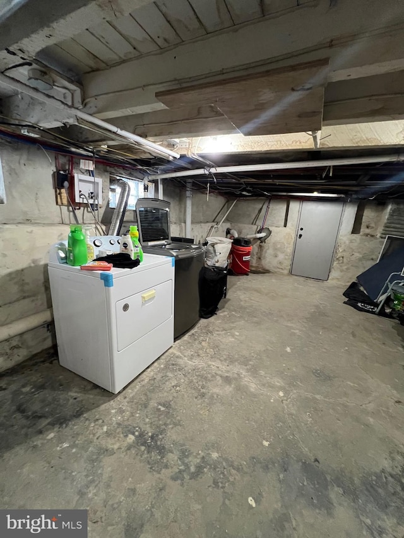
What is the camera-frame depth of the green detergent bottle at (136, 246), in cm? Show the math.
Edges: (133, 225), (140, 262)
True size parallel to the image plane ≈ 30.9 cm
Size in the image = √((140 − 133)² + (262 − 225)²) = 38 px
Focal length ≈ 210 px
Distance from the camera = focal length × true size / size in the image = 210 × 30.9 / 38 = 170.8 cm
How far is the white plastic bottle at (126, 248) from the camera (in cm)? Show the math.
Edges: (123, 234), (133, 259)
True size parallel to the image plane ≈ 21.4 cm
Size in the image = √((133 − 123)² + (259 − 234)²) = 27 px
Distance from the camera = focal length × true size / size in the image = 210 × 21.4 / 27 = 166.4 cm
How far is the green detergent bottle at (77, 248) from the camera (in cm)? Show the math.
Edges: (77, 224), (77, 266)
True size parallel to the image plane ≈ 30.5 cm
Size in the image = 266 − 224 = 42 px
Distance from the camera = focal length × true size / size in the image = 210 × 30.5 / 42 = 152.5 cm
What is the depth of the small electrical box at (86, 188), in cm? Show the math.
Edges: (93, 177), (93, 207)
True size parallel to the image plane ≈ 30.9 cm
Size in the image = 207 − 177 = 30 px
Distance from the camera = focal length × true size / size in the image = 210 × 30.9 / 30 = 216.3 cm
